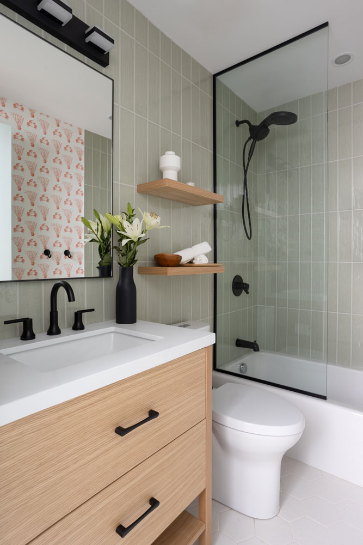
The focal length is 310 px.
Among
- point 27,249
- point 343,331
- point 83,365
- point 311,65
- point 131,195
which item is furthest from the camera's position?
point 343,331

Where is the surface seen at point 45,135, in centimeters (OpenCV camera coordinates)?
(-52, -52, 121)

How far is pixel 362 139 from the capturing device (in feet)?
7.76

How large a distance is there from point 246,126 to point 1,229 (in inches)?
67.5

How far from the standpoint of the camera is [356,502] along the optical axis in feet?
4.94

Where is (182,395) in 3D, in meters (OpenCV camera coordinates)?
(0.00, 0.41, 1.04)

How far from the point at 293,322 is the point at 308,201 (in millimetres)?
755

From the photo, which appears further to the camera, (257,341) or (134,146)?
(257,341)

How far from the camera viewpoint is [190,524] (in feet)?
3.99

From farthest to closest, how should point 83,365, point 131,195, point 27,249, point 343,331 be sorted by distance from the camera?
point 343,331 → point 131,195 → point 27,249 → point 83,365

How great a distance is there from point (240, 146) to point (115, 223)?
1.26m

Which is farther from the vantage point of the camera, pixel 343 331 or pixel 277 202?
pixel 343 331

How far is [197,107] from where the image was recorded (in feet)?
6.86

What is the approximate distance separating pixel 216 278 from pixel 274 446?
1.16 meters

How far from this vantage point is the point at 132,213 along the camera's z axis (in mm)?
1462

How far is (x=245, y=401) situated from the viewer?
1.57m

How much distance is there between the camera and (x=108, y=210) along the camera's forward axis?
1.44 m

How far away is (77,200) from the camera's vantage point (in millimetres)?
1319

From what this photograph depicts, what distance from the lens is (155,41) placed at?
1735mm

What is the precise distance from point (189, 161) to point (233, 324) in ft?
3.78

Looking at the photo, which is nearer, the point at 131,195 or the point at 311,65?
the point at 131,195

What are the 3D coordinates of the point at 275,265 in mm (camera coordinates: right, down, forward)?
(614, -45, 2057)

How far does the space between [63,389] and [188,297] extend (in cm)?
135
